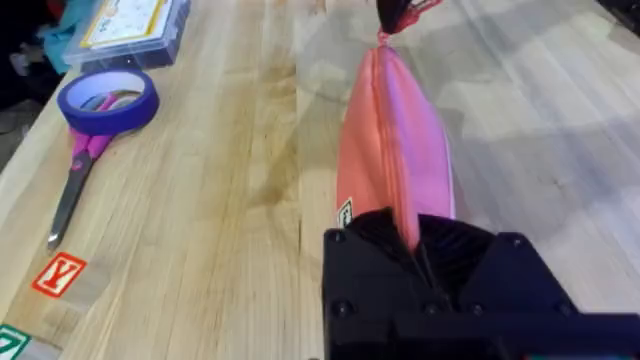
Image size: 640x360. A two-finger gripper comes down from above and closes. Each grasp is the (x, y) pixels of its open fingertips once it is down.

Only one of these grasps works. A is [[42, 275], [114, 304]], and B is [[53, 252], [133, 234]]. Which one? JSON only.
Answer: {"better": "A", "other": "misses"}

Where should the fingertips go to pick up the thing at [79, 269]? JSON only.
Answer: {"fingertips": [[39, 323], [99, 248]]}

